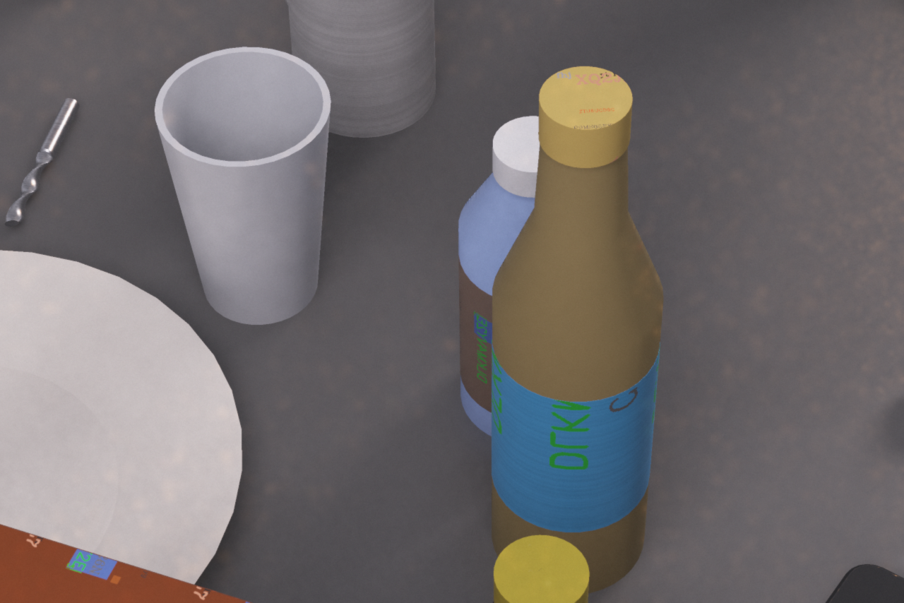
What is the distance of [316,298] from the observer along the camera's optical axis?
1.025 m

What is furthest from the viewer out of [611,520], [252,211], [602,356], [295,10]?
[295,10]

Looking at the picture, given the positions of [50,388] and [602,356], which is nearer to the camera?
[602,356]

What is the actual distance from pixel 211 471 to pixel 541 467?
147 mm

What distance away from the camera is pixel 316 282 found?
102.3 centimetres

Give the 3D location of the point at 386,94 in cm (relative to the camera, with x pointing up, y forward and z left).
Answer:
(9.3, 107.6, 2.9)

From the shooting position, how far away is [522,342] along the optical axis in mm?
823

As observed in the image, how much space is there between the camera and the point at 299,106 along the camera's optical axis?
3.233 feet

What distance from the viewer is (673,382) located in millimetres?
991

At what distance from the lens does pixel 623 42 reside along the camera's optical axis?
1.135 meters

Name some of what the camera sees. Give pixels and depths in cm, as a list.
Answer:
- cup [252, 200]: 94.9 cm

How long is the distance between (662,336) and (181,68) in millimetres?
230

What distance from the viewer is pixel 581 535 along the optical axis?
891 millimetres

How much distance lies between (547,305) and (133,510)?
21.9 cm

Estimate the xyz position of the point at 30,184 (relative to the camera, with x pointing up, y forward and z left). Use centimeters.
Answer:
(5.2, 106.6, 18.8)

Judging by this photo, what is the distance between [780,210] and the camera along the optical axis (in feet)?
3.471

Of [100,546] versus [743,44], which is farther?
[743,44]

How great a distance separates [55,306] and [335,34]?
17.2 centimetres
